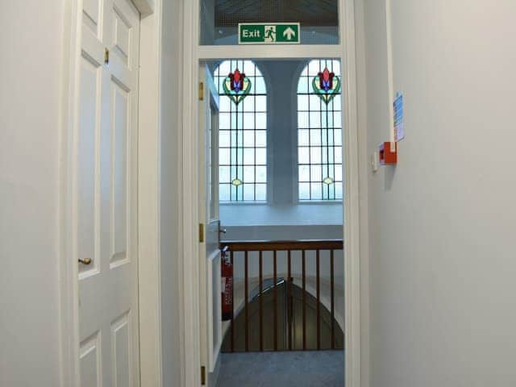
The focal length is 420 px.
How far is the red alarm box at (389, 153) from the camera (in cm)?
181.2
